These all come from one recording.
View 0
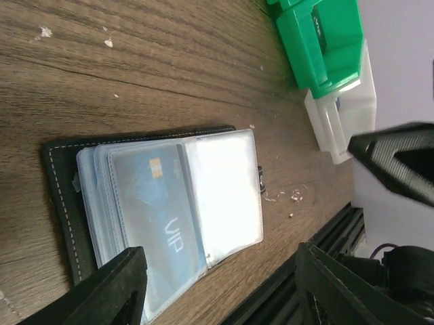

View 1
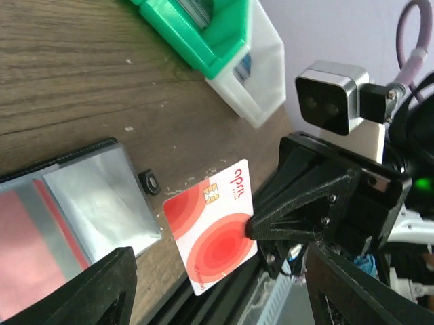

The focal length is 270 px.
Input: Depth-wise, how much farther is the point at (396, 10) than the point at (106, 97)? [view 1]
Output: About 291 millimeters.
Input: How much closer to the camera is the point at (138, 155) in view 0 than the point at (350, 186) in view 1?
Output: 41 millimeters.
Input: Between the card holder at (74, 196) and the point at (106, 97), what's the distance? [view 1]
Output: About 103 millimeters.
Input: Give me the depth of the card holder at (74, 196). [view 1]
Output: About 193 millimeters.
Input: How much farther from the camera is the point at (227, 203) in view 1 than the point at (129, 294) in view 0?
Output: 74 millimeters.
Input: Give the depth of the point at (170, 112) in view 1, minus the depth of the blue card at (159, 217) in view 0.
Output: 165 millimeters.
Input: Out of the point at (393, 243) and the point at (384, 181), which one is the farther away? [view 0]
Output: The point at (393, 243).
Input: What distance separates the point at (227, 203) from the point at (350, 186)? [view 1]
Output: About 92 millimeters.
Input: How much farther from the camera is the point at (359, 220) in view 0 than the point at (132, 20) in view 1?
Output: 351 millimeters.
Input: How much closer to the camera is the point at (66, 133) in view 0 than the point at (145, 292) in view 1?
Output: 107 millimeters.
